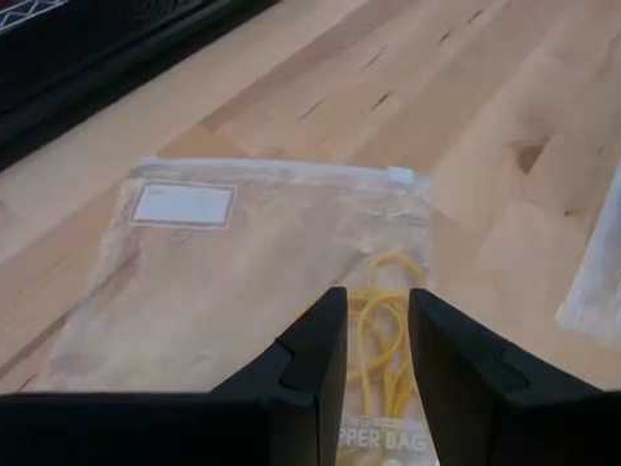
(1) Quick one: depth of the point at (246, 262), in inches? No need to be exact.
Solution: That's 8 inches.
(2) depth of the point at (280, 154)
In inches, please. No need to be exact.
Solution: Roughly 9 inches.
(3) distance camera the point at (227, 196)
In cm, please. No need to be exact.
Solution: The camera is 22 centimeters from the point at (227, 196).
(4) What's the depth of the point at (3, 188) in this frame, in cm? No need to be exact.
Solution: The camera is 23 centimeters from the point at (3, 188).
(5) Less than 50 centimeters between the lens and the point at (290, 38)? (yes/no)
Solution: yes
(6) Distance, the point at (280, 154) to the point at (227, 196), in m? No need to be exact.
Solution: I get 0.04 meters.
